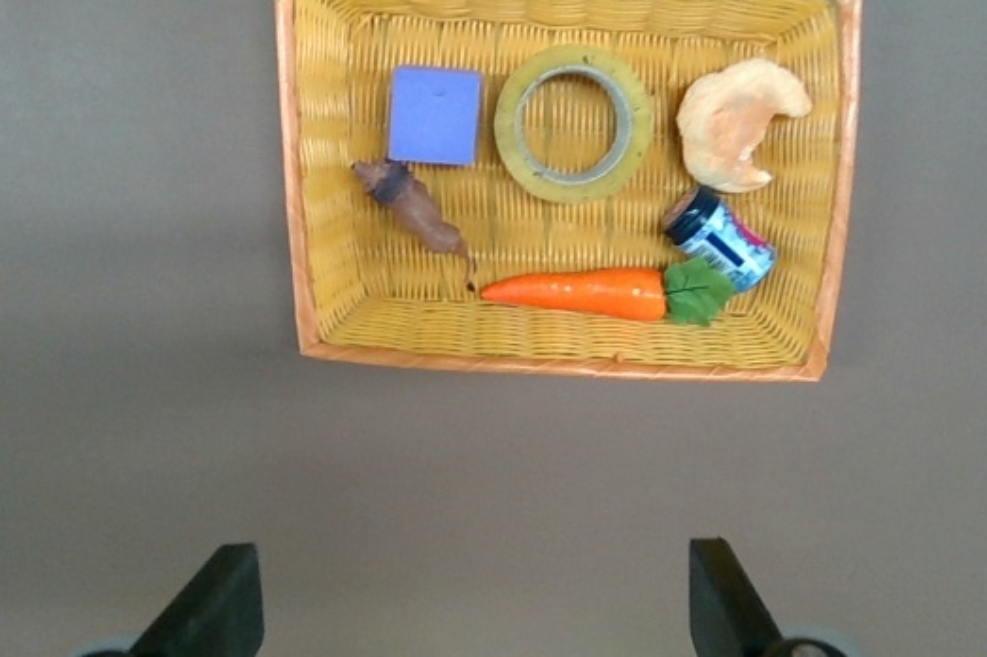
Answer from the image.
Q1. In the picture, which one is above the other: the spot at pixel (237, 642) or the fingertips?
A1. the fingertips

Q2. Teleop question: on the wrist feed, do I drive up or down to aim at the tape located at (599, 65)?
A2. up

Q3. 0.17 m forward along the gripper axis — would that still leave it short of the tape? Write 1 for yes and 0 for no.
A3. 1

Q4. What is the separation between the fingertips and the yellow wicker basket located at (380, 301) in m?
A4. 0.434

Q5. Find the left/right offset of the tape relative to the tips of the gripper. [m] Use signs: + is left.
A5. -0.065

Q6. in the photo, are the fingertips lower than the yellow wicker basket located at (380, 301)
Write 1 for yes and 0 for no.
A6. 1

